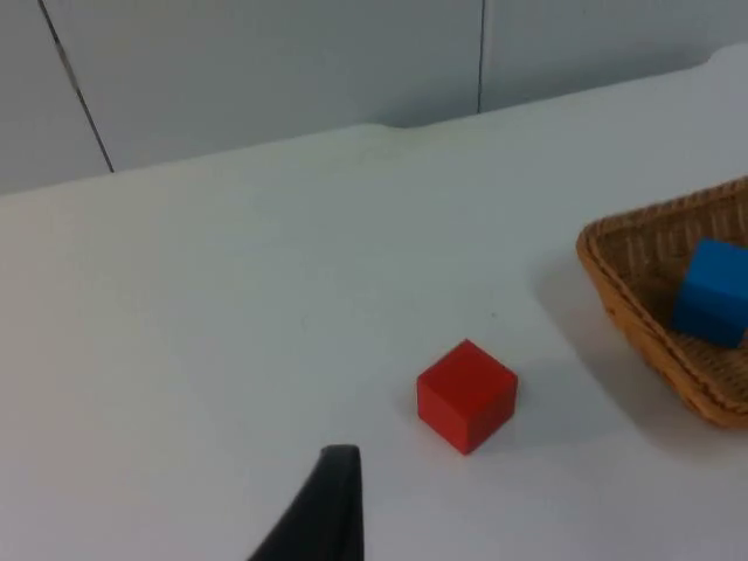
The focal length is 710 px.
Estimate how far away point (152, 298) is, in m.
0.611
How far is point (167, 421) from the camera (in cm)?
52.1
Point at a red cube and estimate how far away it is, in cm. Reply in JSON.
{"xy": [468, 396], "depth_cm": 46.3}
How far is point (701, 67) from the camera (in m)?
0.814
